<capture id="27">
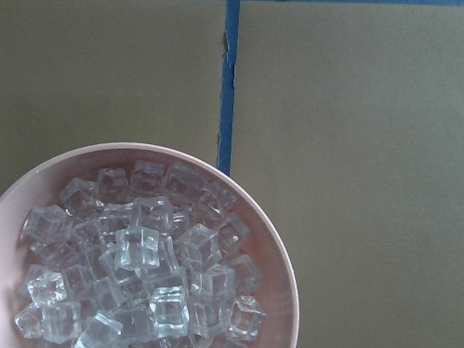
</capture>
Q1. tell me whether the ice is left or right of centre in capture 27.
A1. left

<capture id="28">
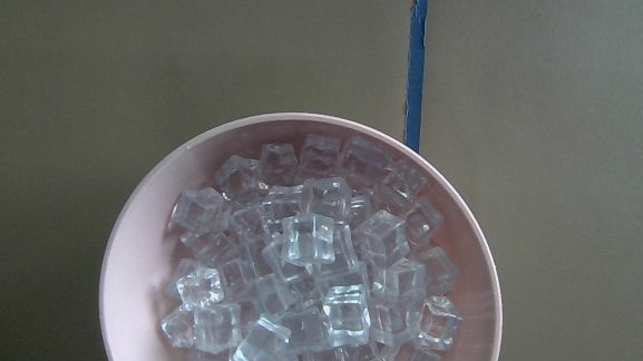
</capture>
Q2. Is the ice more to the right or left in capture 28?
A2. left

